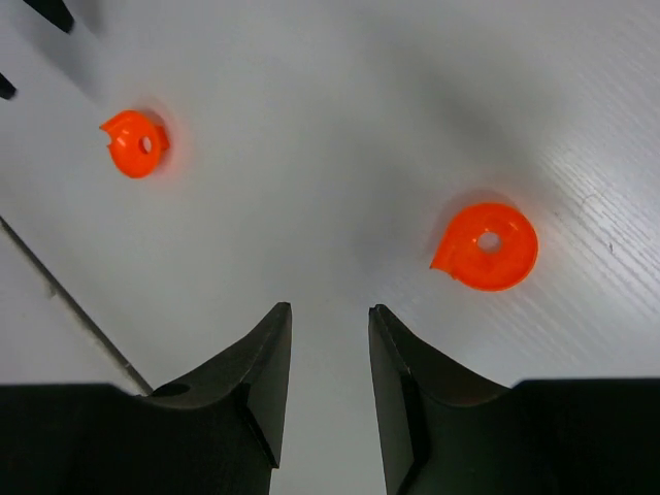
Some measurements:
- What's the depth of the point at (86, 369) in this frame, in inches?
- 15.5 in
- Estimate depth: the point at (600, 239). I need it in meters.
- 0.206 m
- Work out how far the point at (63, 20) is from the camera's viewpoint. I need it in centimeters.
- 26.2 cm
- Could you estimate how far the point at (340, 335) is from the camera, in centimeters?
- 27.9 cm
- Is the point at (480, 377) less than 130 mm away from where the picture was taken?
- yep
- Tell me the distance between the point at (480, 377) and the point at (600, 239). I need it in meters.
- 0.168 m
